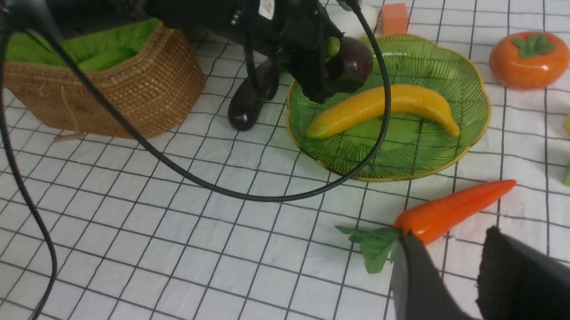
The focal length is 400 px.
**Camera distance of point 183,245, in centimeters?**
Somewhere near 48.4 centimeters.

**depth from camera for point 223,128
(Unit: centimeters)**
Roughly 57.9 centimeters.

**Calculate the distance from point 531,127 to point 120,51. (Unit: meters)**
Around 0.606 meters, point to point.

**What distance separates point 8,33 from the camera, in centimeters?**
Maybe 27.7 centimeters.

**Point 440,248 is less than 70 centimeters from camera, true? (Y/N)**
Y

